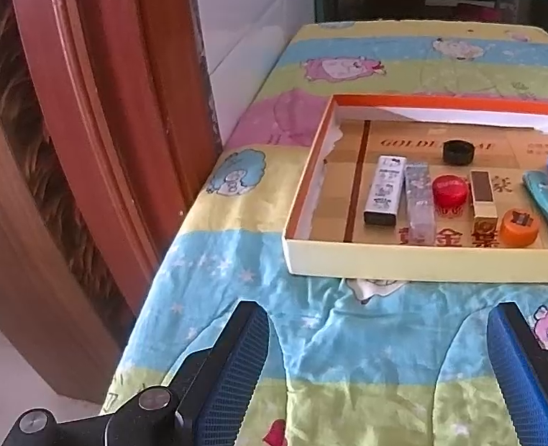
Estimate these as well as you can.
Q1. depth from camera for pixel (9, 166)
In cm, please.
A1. 43.8 cm

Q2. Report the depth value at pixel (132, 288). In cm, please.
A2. 51.3 cm

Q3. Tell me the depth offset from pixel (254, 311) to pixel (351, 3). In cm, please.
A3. 175.5 cm

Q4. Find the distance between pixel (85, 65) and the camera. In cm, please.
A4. 32.6 cm

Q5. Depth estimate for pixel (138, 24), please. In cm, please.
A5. 30.8 cm

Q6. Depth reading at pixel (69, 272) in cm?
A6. 53.1 cm

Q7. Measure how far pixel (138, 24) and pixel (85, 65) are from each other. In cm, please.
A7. 5.8 cm

